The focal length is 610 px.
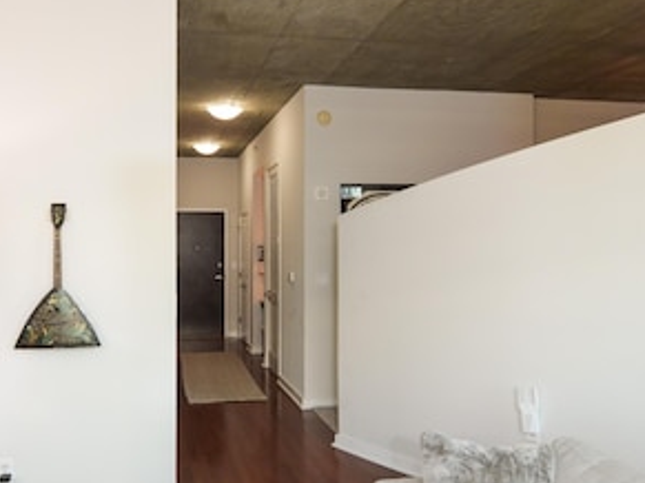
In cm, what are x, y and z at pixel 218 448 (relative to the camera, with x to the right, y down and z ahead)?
(-74, 144, 410)

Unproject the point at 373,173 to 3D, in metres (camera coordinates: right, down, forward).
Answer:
(0.42, -0.58, 5.41)

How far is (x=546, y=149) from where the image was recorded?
117 inches

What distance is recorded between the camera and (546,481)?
1948 millimetres

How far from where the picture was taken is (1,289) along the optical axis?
2.48 m

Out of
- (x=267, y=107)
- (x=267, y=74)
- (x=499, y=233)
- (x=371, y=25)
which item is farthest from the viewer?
(x=267, y=107)

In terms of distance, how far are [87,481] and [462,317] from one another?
82.3 inches

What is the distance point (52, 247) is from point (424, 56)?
10.3 ft

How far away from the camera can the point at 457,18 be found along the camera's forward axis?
3897mm

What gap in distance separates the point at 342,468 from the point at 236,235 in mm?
5661

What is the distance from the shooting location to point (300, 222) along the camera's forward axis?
5.40 m

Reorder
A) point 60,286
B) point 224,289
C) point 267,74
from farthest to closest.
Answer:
point 224,289, point 267,74, point 60,286

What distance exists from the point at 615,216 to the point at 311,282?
9.84ft

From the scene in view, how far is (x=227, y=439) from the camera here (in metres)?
4.31

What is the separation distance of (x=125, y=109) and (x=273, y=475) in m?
2.34

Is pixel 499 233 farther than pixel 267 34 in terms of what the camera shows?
No

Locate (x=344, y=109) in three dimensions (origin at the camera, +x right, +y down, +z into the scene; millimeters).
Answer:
(164, -1136, 5364)

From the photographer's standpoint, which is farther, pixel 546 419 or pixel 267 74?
pixel 267 74

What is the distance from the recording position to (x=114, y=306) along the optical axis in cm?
262

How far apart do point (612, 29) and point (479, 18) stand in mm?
967

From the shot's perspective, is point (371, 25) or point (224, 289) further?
point (224, 289)

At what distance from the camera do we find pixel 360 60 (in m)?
4.67

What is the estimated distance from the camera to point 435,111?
220 inches
